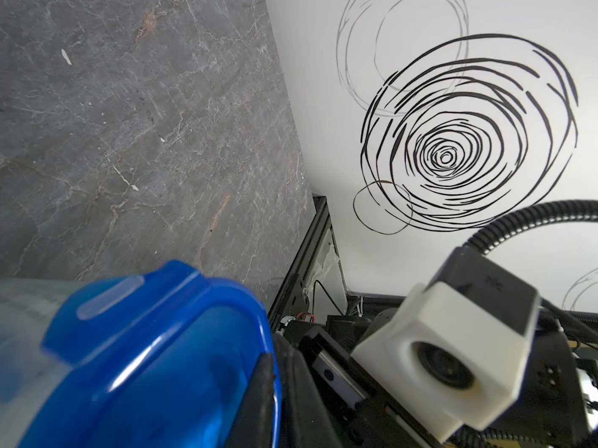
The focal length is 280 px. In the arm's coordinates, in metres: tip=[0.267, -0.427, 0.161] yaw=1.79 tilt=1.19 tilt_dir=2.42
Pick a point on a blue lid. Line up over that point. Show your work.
Blue lid: pixel (163, 338)
Where the gripper would land: (41, 307)
Offset right in the picture ≈ -0.041 m, after correcting for the viewing angle (in raw pixels, the point is right of the landing spot)
Offset up in the picture ≈ 0.017 m, after correcting for the viewing angle (in raw pixels, the point is below the landing spot)
Picture right, in the arm's axes = (cos(yaw), sin(yaw)) = (cos(1.79), sin(1.79)) = (-0.217, 0.976)
Picture up, in the arm's axes = (-sin(yaw), cos(yaw)) = (-0.976, -0.217)
Move = offset right * picture right + offset up * picture up = -0.041 * (-0.217, 0.976) + 0.017 * (-0.976, -0.217) = (-0.008, -0.044) m
Target = tip + move = (0.267, -0.427) + (-0.008, -0.044) = (0.259, -0.471) m
Length of the move = sqrt((-0.008)^2 + (-0.044)^2) = 0.045 m
Lined up before the move (within 0.02 m)? 0.045 >= 0.02, so no
